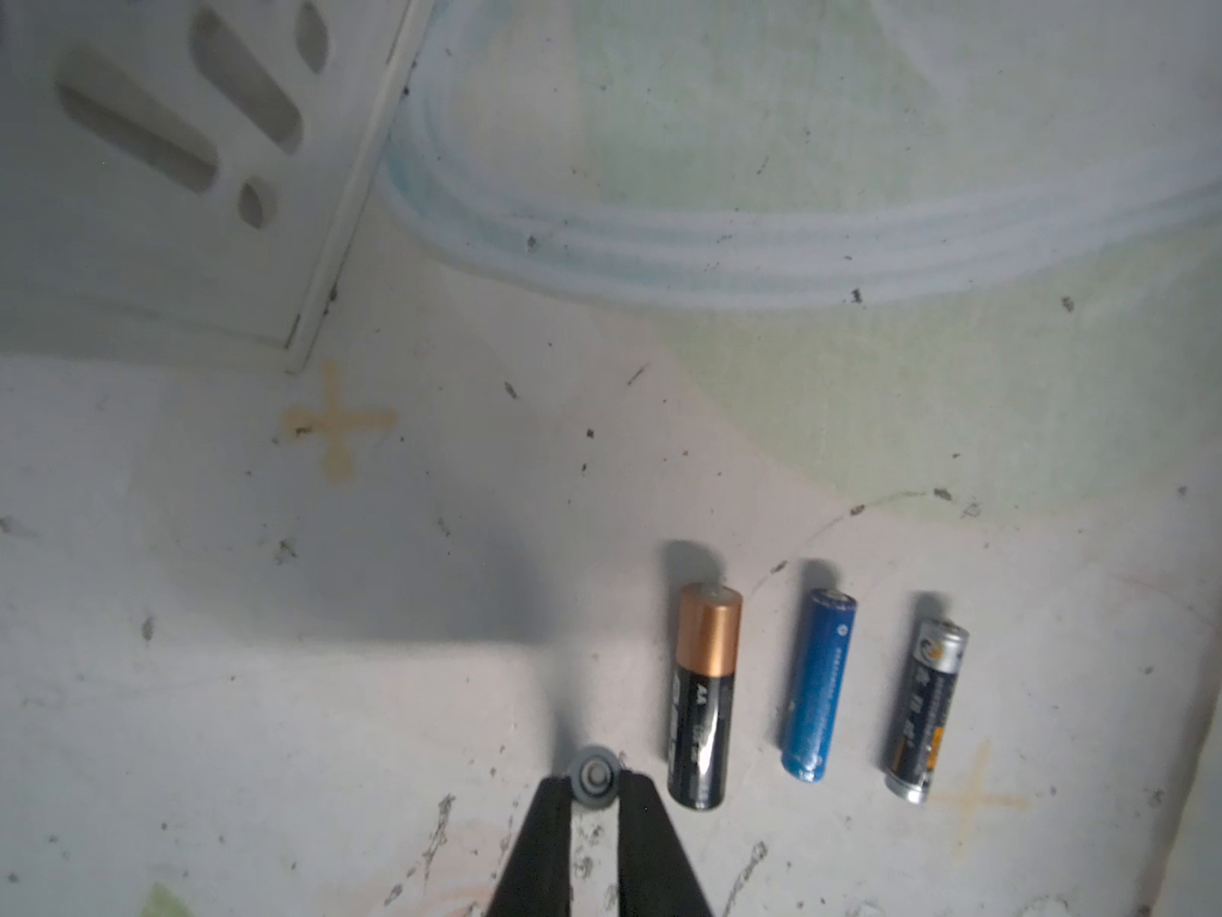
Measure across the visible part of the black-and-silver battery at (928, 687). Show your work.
Actual size ~ 4.4 cm
Edge pixels: (900, 796), (946, 620)
Size in pixels = sqrt((946 - 900)**2 + (796 - 620)**2) = 182 px
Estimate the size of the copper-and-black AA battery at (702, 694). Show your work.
Actual size ~ 5.0 cm
Edge pixels: (692, 808), (712, 584)
Size in pixels = sqrt((712 - 692)**2 + (808 - 584)**2) = 225 px
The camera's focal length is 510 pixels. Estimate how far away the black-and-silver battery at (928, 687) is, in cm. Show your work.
Distance = focal length * actual size / size in pixels = 510 * 4.4 / 182 = 12.3 cm
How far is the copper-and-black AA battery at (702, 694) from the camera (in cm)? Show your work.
Distance = focal length * actual size / size in pixels = 510 * 5.0 / 225 = 11.3 cm
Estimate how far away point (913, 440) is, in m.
0.121
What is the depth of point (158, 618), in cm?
11.8
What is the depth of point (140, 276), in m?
0.064
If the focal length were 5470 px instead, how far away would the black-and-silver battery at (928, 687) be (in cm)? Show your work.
Distance = focal length * actual size / size in pixels = 5470 * 4.4 / 182 = 132.2 cm
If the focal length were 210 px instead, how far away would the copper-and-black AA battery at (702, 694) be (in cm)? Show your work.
Distance = focal length * actual size / size in pixels = 210 * 5.0 / 225 = 4.7 cm
